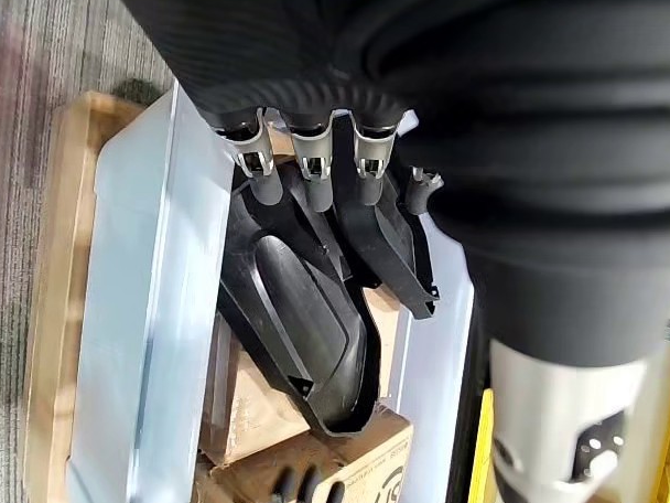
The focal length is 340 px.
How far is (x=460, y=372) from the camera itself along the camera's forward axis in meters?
0.428

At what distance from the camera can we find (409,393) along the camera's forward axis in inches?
18.02

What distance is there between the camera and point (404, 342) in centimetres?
46.6

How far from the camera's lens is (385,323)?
414mm

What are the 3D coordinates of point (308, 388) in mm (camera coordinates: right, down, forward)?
(-21, 109, 268)

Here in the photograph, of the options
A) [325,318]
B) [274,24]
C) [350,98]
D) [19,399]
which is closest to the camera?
[274,24]

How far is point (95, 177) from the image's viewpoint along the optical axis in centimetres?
35.4

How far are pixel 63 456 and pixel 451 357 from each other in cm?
44.2

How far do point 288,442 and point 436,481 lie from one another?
23.7cm

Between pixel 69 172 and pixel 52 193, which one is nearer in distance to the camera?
pixel 69 172

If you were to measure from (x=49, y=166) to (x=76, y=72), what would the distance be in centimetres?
13.9

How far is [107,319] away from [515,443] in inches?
12.71

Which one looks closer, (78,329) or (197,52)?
(197,52)

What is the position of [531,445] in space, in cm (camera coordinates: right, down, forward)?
(3.8, 3.8, 6.5)

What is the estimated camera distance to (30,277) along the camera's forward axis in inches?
17.94

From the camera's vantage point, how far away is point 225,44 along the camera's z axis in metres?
0.070

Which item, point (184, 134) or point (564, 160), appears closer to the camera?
point (564, 160)

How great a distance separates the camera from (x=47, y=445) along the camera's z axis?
0.342m

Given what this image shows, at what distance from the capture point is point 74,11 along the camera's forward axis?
480mm

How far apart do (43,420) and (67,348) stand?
0.302ft

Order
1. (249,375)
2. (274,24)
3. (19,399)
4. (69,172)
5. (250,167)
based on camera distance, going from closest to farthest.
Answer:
1. (274,24)
2. (250,167)
3. (249,375)
4. (69,172)
5. (19,399)

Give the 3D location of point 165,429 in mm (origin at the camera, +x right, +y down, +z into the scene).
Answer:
(-74, 78, 146)

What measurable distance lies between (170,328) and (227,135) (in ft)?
0.278
